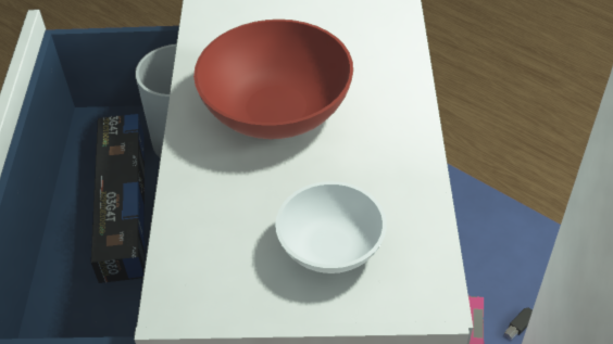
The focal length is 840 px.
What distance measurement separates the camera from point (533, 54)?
7.947ft

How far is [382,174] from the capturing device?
0.695 meters

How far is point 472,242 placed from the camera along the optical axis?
121.3cm

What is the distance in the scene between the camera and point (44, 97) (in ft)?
2.831

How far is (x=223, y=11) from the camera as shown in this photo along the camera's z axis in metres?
0.848

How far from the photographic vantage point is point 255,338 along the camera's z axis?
0.594 m

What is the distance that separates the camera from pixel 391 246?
64.5cm

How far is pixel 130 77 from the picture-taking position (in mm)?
940
